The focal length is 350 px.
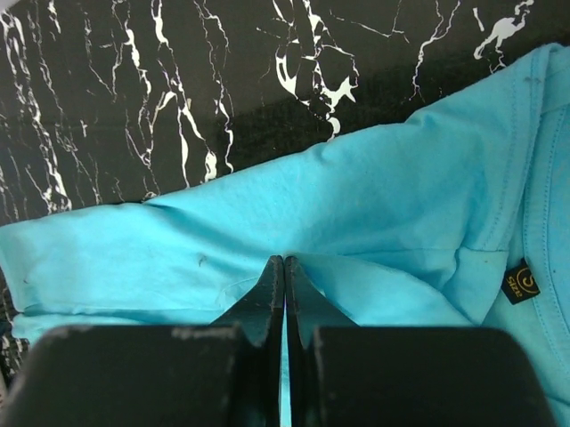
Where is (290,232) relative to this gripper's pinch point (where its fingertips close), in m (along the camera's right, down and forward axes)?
(0.003, -0.009, 0.081)

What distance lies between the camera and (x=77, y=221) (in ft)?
1.17

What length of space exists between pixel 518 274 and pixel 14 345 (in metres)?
0.68

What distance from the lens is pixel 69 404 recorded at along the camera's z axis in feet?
0.10

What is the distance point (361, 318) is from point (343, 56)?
15.2 centimetres

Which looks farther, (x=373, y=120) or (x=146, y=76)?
(x=146, y=76)

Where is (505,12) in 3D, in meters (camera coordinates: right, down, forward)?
(0.099, -0.093, 0.157)

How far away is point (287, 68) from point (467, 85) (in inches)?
4.07

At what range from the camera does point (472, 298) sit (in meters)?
0.18

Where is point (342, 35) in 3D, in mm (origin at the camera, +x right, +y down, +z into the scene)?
(30, -102, 194)

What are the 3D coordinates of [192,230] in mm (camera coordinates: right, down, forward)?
(-75, 11, 274)

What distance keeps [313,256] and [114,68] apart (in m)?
0.23

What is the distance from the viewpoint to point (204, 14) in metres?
0.24

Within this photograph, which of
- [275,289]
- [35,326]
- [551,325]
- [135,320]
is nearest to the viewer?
[275,289]

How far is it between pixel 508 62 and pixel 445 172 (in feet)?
0.19

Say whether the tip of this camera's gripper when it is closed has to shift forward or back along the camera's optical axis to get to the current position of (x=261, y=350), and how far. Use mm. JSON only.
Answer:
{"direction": "back", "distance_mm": 106}

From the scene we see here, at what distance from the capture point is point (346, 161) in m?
0.19

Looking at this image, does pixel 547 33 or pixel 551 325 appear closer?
pixel 547 33

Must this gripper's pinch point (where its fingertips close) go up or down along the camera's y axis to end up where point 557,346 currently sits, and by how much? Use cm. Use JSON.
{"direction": "down", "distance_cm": 4.6}

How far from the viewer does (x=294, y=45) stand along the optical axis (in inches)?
8.26

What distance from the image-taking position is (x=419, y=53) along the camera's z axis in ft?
0.58

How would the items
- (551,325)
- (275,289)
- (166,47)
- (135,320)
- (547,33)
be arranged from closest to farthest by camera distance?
1. (275,289)
2. (547,33)
3. (551,325)
4. (166,47)
5. (135,320)

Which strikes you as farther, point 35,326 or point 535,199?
point 35,326

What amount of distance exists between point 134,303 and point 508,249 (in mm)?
324

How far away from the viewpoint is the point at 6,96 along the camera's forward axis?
1.270 feet

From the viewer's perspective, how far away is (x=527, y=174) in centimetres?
16.2

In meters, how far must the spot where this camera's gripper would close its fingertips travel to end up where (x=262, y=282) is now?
0.04
